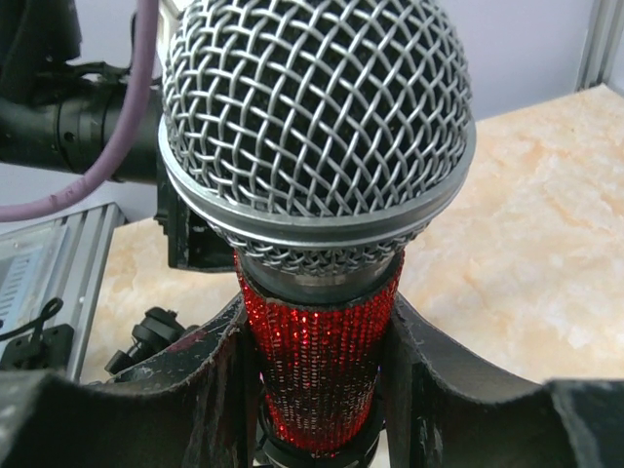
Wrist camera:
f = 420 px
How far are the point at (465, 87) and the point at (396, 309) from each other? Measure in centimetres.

approximately 6.6 cm

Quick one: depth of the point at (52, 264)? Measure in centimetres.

approximately 55.1 cm

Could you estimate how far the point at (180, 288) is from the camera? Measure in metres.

approximately 0.475 m

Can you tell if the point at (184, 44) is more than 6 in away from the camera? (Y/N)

N

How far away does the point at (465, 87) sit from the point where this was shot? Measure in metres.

approximately 0.067 m

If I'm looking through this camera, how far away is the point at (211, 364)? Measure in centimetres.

approximately 8.1 cm

